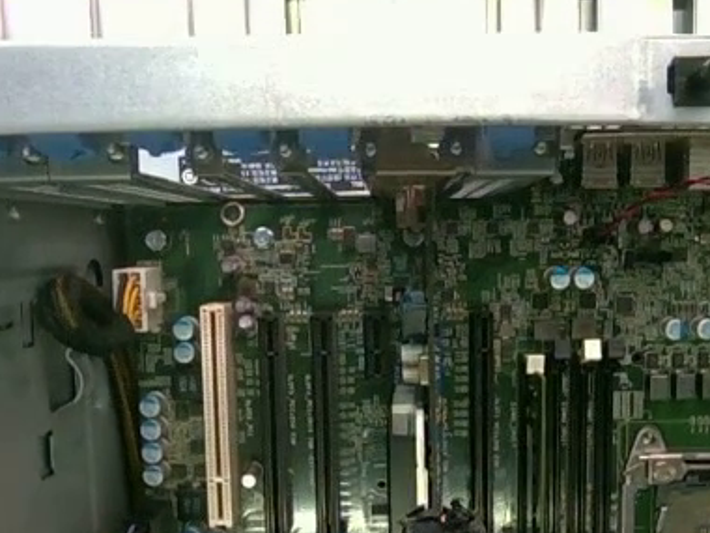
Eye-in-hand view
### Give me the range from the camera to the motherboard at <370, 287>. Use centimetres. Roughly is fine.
Somewhere near 29 centimetres.

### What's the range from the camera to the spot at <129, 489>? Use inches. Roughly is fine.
The spot at <129, 489> sits about 12 inches away.

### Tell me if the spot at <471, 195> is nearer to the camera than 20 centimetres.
no

